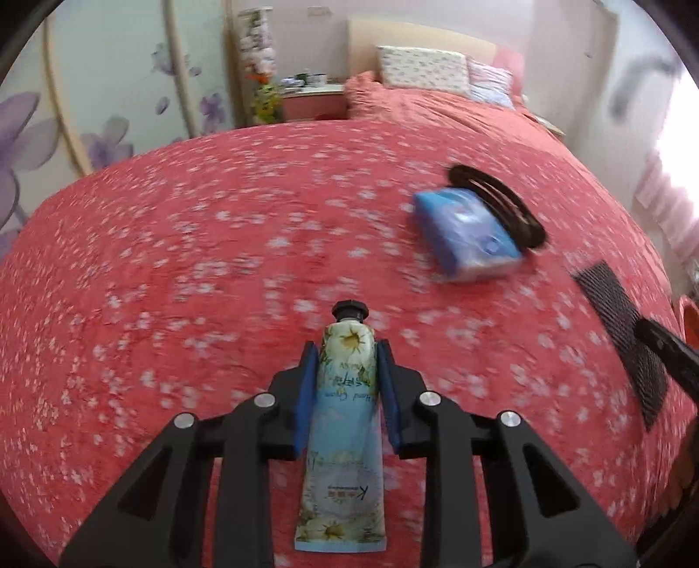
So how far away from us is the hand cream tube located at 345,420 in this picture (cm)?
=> 8.8 cm.
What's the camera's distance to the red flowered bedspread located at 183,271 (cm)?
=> 16.2 cm.
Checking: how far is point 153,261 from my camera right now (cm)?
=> 16.8 cm.
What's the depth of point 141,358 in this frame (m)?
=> 0.122 m.
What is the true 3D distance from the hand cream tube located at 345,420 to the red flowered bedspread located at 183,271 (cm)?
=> 14.7 cm.
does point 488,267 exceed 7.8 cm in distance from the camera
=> Yes.
